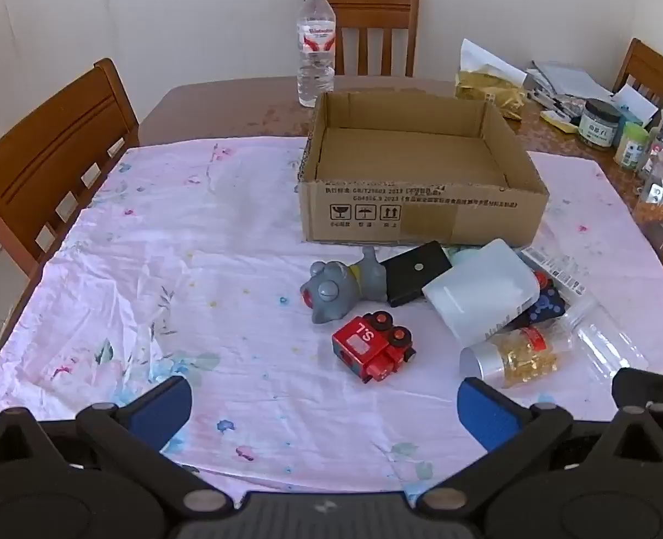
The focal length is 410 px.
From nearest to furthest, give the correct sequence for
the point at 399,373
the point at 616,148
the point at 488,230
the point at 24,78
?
the point at 399,373
the point at 488,230
the point at 616,148
the point at 24,78

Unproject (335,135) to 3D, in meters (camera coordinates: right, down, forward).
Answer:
(0.007, -0.193, 0.563)

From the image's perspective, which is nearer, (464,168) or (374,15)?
(464,168)

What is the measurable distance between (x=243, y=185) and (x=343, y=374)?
0.28 metres

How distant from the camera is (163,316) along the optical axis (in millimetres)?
354

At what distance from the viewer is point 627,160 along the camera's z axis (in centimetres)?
55.6

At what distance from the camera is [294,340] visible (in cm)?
34.1

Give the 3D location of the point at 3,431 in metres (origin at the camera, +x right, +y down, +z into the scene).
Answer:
(-0.074, 0.036, 0.064)

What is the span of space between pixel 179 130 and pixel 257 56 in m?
0.88

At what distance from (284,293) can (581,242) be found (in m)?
0.35

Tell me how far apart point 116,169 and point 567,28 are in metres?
1.59

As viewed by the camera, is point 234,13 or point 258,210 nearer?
point 258,210

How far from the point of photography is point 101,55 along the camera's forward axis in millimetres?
1255

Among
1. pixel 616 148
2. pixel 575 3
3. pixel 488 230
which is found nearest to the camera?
pixel 488 230

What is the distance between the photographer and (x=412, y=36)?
121.6cm

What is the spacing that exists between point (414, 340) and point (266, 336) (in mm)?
127

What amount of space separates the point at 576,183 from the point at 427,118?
24.4 cm

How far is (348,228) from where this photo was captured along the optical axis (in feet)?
1.33

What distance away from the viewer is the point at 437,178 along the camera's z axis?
0.49 metres

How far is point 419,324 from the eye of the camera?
352 millimetres

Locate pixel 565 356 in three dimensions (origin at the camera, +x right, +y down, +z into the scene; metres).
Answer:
(0.192, 0.069, 0.289)

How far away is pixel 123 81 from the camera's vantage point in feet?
4.42

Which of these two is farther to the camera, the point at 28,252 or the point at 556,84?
the point at 556,84
